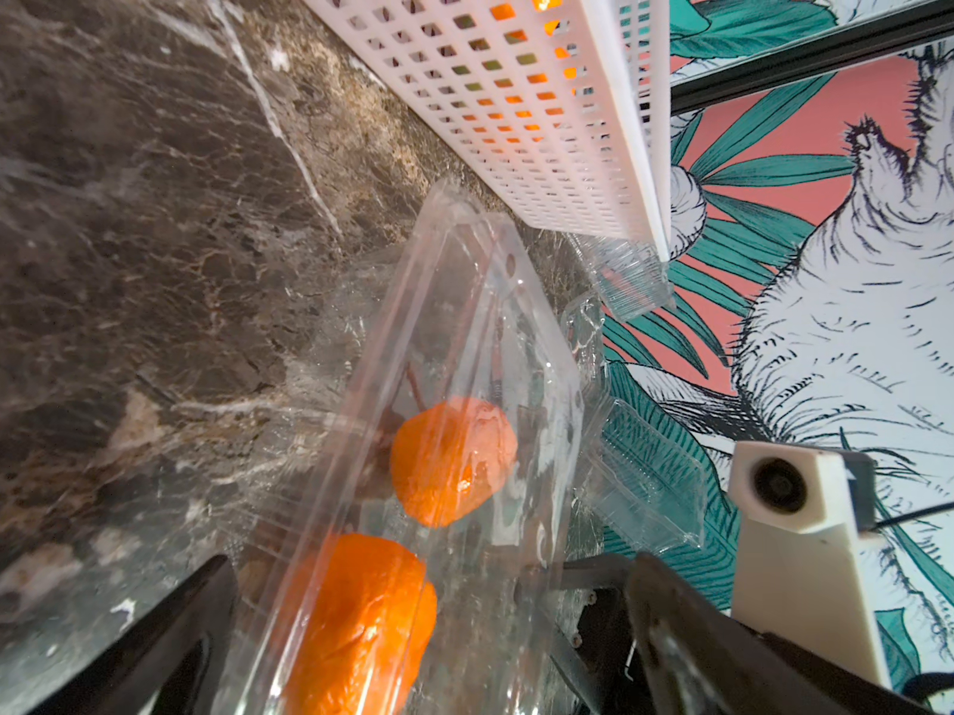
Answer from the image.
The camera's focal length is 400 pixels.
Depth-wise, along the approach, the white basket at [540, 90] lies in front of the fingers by 11.9 centimetres.
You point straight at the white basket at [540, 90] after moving 4.4 centimetres to the right and 10.1 centimetres up.
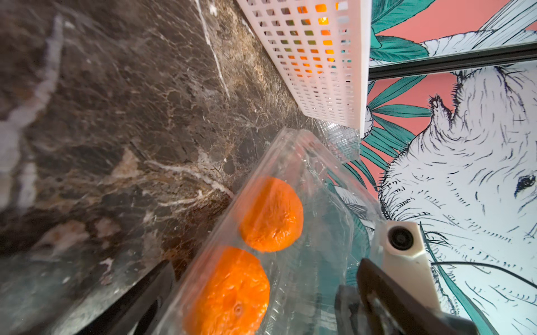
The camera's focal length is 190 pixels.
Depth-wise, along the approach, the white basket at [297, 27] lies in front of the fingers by 12.5 centimetres.
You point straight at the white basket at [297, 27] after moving 2.8 centimetres to the right and 11.2 centimetres up.
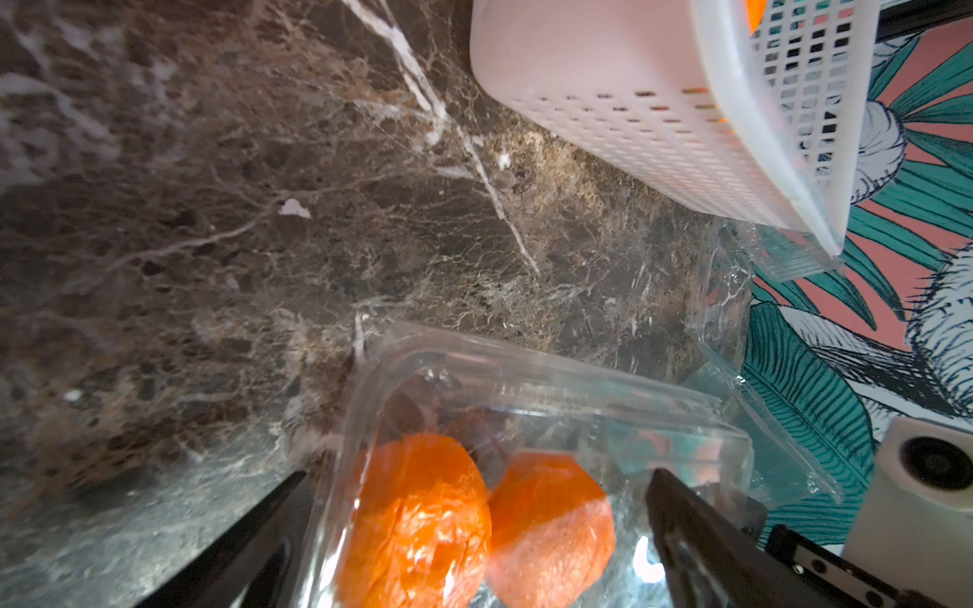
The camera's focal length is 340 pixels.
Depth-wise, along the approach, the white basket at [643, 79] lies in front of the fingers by 4.7 centimetres.
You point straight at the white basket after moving 4.6 centimetres to the right and 9.5 centimetres up.
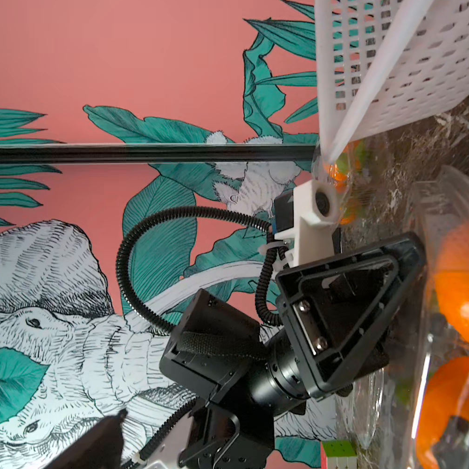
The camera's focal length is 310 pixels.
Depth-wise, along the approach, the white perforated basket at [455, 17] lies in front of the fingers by 10.0 centimetres.
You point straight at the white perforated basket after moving 7.4 centimetres to the right and 11.2 centimetres up.
